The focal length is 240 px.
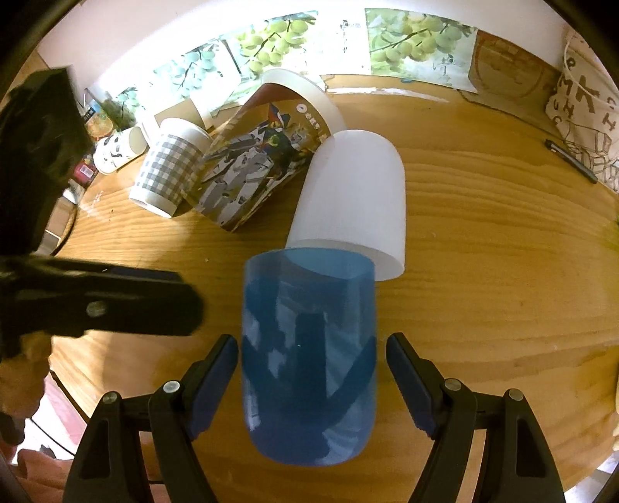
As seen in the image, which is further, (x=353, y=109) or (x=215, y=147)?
(x=353, y=109)

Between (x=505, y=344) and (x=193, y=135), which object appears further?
(x=193, y=135)

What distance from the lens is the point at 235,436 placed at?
13.8 centimetres

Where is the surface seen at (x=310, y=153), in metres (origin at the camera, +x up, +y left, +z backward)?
(0.085, 0.002, -0.155)

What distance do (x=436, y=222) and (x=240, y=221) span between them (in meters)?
0.145

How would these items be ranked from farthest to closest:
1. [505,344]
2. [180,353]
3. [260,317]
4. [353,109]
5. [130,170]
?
[130,170] > [353,109] > [180,353] > [505,344] > [260,317]

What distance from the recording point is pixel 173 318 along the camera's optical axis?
0.070m

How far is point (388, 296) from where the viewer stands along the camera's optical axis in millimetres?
151

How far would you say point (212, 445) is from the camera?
0.137m

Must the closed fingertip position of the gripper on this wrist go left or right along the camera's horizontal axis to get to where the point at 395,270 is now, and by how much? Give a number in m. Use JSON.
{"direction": "right", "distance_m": 0.044}

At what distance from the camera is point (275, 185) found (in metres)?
0.159

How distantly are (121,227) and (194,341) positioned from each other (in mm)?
202

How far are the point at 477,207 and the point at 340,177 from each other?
0.125m

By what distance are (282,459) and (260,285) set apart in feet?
0.257

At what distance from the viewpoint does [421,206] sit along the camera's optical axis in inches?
6.55

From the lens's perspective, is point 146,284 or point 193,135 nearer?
point 146,284

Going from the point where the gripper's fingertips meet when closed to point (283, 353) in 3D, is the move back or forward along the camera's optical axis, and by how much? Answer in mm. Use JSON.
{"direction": "back", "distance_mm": 41}

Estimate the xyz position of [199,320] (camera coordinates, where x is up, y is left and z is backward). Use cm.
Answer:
(-1.6, 4.0, -7.6)

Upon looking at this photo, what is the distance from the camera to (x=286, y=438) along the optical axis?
0.079 meters

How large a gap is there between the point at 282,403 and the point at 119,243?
0.930 feet

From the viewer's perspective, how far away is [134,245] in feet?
0.704

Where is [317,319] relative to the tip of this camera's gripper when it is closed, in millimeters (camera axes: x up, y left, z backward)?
(18, -1, 37)

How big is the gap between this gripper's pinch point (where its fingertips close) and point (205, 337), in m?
0.092

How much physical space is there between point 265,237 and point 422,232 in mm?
118

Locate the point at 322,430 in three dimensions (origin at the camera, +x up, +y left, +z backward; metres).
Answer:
(-0.062, -0.004, -0.080)

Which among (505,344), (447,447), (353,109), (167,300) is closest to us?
(447,447)

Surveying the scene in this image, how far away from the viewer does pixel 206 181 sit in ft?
0.448
